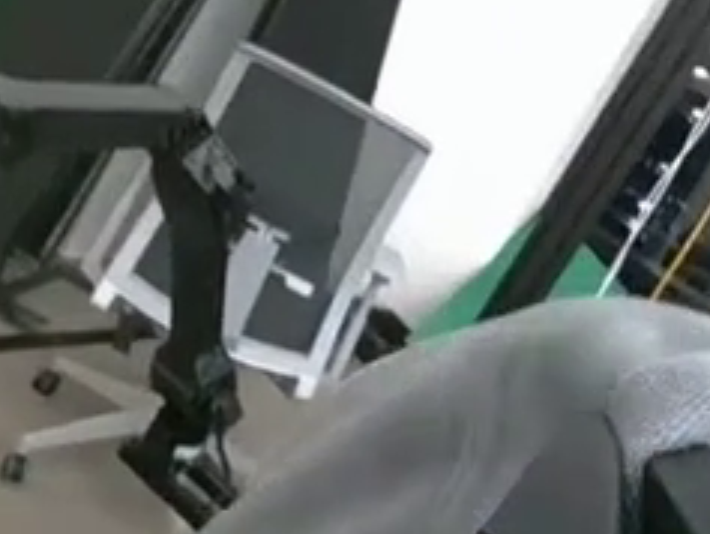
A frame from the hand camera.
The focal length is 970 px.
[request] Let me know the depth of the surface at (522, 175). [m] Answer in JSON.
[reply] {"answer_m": 3.516}
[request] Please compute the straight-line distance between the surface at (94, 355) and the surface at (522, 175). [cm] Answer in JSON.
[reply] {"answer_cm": 156.2}
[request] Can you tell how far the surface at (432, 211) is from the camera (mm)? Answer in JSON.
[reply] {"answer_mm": 3565}
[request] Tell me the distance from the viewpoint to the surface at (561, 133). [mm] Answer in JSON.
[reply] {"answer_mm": 3452}
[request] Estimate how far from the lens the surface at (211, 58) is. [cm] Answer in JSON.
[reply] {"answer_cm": 280.9}
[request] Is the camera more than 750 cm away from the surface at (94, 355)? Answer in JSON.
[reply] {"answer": false}
